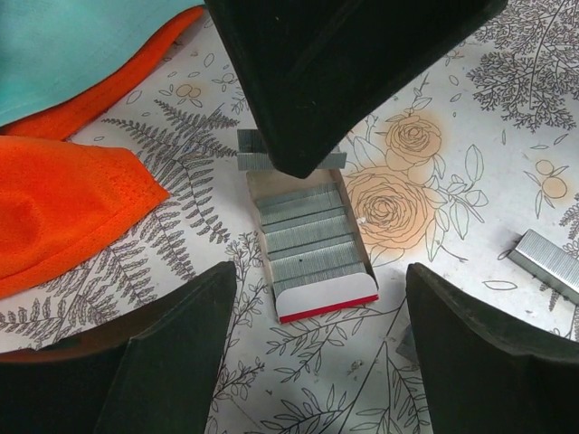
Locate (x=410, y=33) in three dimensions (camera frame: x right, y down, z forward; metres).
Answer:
(0.028, -0.042, 0.086)

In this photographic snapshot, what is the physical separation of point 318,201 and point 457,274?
65 millimetres

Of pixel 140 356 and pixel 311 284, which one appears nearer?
pixel 140 356

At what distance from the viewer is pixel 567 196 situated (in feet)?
0.525

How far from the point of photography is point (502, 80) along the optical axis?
19.3 cm

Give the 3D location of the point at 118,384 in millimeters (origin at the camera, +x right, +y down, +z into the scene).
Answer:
(-29, 29, 69)

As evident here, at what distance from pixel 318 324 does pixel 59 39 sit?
0.194 m

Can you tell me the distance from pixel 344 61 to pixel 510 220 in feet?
0.364

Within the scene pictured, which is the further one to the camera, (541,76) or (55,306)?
(541,76)

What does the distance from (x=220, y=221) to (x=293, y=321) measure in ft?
0.183

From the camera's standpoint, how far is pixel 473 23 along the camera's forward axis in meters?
0.075

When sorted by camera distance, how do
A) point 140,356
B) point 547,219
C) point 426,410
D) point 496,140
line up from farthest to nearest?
point 496,140
point 547,219
point 426,410
point 140,356

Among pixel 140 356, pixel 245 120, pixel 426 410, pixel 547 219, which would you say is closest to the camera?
pixel 140 356

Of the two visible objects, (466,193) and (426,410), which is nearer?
(426,410)

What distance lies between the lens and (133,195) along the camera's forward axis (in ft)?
0.573

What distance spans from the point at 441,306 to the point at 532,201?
3.73 inches

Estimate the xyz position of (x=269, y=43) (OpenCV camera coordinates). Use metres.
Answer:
(-0.004, -0.040, 0.090)

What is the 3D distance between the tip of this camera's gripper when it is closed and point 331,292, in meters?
0.010

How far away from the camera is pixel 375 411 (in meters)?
0.134

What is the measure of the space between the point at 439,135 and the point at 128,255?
152 millimetres

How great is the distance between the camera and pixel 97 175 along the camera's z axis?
0.174m

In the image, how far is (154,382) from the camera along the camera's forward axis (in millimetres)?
82

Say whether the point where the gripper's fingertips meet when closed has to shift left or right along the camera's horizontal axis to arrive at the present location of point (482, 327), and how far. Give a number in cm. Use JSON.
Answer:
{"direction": "right", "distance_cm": 2.9}

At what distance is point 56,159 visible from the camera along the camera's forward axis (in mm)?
176

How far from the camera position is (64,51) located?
21.2 centimetres

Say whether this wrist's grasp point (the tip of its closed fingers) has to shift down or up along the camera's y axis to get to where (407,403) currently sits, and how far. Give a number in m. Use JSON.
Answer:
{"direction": "down", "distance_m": 0.046}

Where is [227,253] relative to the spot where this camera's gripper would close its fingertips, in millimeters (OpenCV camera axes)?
(-38, -5, 20)
